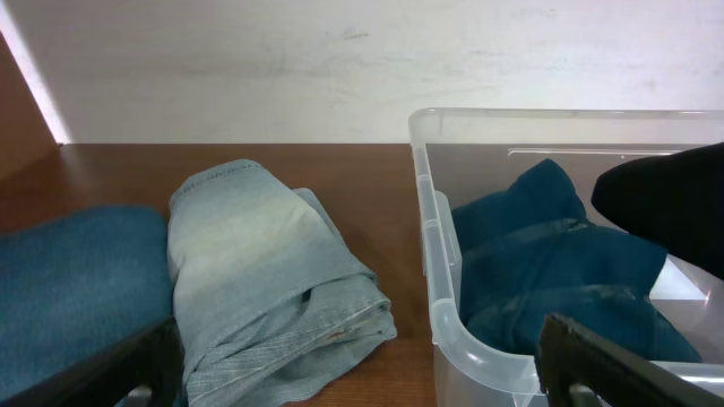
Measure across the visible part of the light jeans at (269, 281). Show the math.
Real size: about 15.1 cm
Opposite edges: (174, 294), (367, 268)
Size in the image = sqrt((367 - 174)^2 + (294 - 268)^2) = 195 px
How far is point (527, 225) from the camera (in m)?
0.285
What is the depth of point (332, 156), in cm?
58.5
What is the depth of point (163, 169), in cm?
55.5
